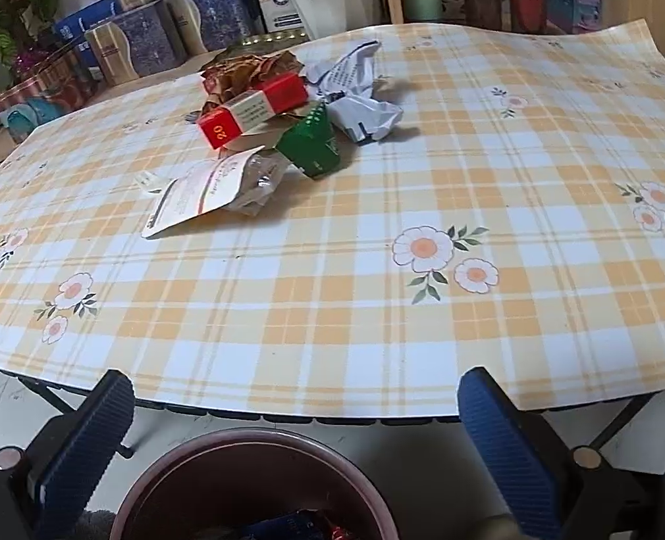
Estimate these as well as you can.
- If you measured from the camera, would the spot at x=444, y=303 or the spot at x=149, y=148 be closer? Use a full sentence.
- Between the spot at x=444, y=303 and the spot at x=149, y=148, the lens is nearest to the spot at x=444, y=303.
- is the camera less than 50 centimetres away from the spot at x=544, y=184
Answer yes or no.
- yes
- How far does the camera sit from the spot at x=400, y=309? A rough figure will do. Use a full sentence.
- The distance from the camera to the spot at x=400, y=309 is 22 centimetres.
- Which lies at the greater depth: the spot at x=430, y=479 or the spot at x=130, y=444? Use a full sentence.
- Ranking the spot at x=430, y=479 and the spot at x=130, y=444 by depth, the farther comes out as the spot at x=130, y=444.
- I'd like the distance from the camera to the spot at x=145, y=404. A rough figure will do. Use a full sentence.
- In this image, the depth of the spot at x=145, y=404 is roughly 21 centimetres.
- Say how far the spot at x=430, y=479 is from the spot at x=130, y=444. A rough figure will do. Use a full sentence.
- The direct distance between the spot at x=430, y=479 and the spot at x=130, y=444 works out to 58 centimetres.
